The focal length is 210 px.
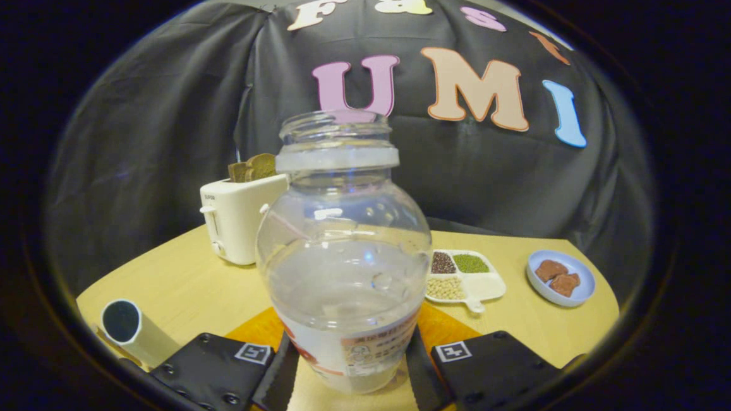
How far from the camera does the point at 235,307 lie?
0.22 metres

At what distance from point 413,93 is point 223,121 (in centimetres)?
73.1

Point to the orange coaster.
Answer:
[446, 333]

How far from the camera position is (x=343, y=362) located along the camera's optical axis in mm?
65

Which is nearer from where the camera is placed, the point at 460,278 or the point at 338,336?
the point at 338,336

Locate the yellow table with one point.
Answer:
[181, 285]

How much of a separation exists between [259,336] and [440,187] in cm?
61.0

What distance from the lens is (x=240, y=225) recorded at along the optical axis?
0.29 meters

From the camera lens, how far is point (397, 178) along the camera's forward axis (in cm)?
63.3

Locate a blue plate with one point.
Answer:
[561,278]

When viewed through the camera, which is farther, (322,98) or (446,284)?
(322,98)

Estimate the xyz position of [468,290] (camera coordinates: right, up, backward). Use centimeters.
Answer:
(15.4, -14.0, -25.4)

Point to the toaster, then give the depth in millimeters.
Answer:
[234, 219], 288 millimeters

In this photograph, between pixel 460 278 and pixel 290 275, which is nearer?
pixel 290 275

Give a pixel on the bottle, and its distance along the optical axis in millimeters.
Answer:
(345, 266), 63 millimeters

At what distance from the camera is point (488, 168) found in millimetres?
531

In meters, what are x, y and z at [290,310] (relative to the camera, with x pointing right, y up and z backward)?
(-0.028, -0.044, -0.064)

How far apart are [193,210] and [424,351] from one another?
0.86 meters

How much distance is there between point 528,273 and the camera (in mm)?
269

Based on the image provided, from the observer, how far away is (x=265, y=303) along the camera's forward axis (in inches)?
9.26

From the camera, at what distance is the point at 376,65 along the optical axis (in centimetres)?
52.3
